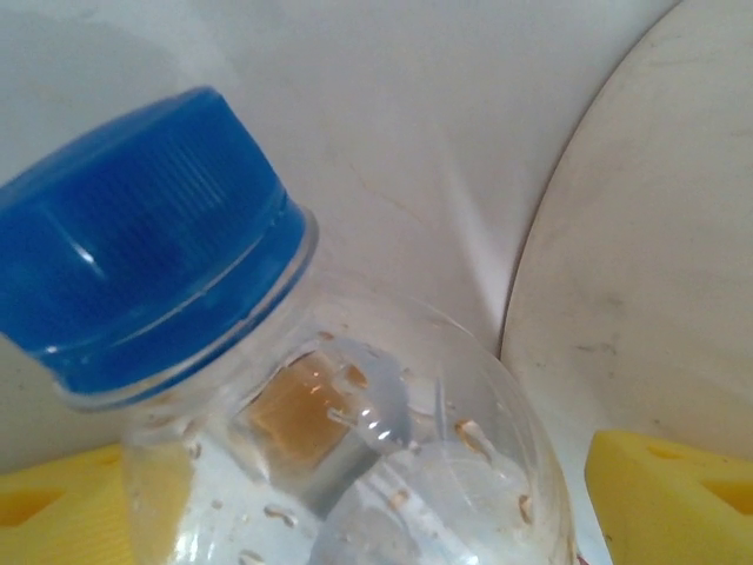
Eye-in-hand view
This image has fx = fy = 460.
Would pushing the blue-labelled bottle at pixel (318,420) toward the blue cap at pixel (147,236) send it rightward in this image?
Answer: no
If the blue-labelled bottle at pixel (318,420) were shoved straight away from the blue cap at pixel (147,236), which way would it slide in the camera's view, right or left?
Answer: right
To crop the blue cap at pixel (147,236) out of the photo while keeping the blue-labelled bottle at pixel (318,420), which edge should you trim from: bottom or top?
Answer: top
